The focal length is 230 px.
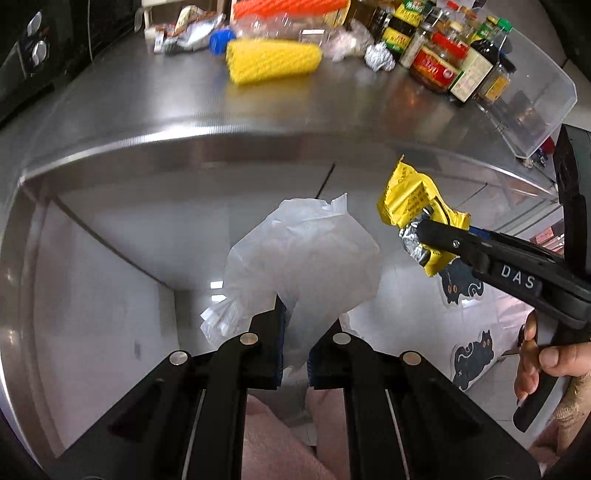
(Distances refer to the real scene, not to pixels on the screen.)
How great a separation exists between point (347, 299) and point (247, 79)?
19.3 centimetres

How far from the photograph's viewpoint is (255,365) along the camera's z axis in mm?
65

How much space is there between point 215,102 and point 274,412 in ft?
3.18

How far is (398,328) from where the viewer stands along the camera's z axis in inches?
37.53

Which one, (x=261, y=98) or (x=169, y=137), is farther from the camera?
(x=261, y=98)

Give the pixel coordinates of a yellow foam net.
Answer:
(273, 61)

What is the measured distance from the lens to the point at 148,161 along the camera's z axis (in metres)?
0.14

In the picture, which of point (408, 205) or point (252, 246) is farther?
point (408, 205)

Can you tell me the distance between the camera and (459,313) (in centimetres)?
105.7

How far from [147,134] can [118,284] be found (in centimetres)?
36.5

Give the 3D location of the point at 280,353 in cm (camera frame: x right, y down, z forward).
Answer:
(-0.5, 4.0, 7.2)

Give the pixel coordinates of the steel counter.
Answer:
[155, 103]

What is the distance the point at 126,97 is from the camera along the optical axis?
14.2cm

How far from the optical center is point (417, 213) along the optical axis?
144 mm

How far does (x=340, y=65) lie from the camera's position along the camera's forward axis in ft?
0.77

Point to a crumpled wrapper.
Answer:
[188,31]

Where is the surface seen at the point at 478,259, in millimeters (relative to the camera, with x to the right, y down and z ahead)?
(95, 11, 91)

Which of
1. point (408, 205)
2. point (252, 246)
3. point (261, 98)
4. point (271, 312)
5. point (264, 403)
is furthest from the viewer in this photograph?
point (264, 403)

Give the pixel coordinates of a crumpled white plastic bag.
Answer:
(306, 254)

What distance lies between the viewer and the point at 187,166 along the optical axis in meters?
0.16

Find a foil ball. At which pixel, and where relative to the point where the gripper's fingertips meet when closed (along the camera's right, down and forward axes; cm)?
(380, 59), offset (12.4, -29.5, 10.8)

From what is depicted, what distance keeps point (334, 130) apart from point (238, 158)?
8.1cm

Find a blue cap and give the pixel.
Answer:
[221, 37]
